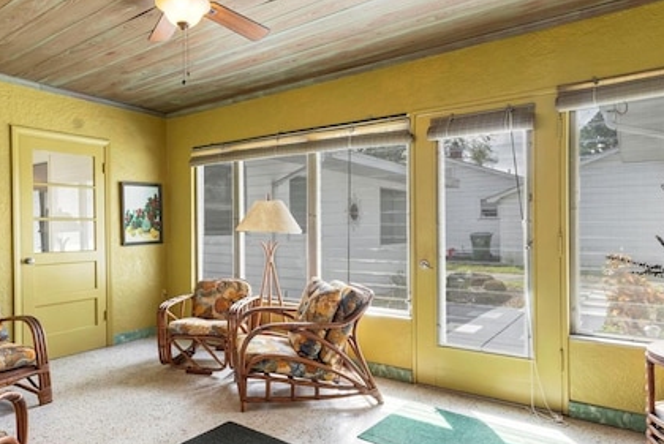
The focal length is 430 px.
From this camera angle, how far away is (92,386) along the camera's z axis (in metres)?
3.12

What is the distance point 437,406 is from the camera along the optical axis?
10.2 ft

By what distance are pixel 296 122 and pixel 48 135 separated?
92.9 inches

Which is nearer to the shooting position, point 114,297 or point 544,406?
point 544,406

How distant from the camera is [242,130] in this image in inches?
173

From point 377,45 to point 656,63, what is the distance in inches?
65.3

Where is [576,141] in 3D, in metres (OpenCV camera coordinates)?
(1.53, -0.52, 3.11)

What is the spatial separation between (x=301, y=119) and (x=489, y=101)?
1.58 metres

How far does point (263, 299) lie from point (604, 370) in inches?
96.4

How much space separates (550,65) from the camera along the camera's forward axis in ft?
10.3

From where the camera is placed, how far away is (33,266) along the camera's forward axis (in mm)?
3635

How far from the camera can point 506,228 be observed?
332 centimetres

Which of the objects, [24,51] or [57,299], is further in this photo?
[57,299]

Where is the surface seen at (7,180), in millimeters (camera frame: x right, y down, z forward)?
(-2905, -374, 3459)

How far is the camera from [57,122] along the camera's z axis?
12.6ft

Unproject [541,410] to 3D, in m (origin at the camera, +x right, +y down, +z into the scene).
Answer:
(1.36, 1.26, 3.12)

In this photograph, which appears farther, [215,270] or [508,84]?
[215,270]

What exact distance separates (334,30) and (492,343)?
2.48 metres

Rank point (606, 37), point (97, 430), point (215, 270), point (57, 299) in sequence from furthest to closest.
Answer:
1. point (215, 270)
2. point (57, 299)
3. point (606, 37)
4. point (97, 430)

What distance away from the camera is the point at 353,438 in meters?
2.56

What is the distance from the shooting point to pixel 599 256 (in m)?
3.06

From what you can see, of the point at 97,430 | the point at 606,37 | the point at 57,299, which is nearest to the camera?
the point at 97,430

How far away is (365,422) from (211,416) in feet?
3.29
